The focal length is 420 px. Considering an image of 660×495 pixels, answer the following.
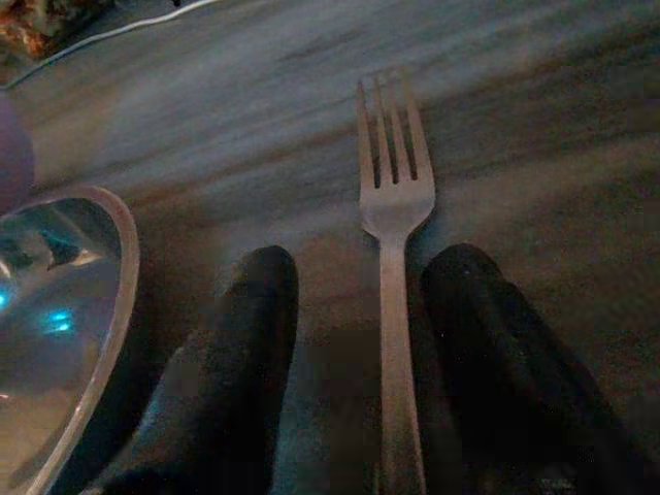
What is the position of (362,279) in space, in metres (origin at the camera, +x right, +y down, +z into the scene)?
(0.009, 0.010, 0.110)

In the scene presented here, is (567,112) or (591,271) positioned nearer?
(591,271)

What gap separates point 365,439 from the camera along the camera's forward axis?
3.16 inches

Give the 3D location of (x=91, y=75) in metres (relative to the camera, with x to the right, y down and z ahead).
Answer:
(-0.186, -0.130, 0.324)

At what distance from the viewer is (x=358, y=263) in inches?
4.54

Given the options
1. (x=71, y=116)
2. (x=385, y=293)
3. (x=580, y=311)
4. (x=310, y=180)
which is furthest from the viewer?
(x=71, y=116)

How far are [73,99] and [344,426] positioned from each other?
1.070 feet

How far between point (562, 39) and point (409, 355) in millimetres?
111

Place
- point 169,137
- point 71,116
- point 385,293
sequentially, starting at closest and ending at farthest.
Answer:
1. point 385,293
2. point 169,137
3. point 71,116

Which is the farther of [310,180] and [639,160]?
[310,180]

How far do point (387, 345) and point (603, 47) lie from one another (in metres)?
0.108

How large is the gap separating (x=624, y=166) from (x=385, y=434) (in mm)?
83

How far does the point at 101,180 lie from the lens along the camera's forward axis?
0.205 m

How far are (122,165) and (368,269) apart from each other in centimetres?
15.4

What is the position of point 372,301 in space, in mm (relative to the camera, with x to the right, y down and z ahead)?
(11, 15, 107)

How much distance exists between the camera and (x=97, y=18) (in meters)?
0.423

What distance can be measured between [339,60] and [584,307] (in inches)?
5.44

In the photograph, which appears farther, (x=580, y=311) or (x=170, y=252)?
(x=170, y=252)

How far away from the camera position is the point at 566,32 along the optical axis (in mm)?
132

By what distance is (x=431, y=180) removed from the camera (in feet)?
0.392

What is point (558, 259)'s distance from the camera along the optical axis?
0.090m

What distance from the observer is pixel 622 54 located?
11.7cm

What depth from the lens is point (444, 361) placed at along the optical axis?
90mm
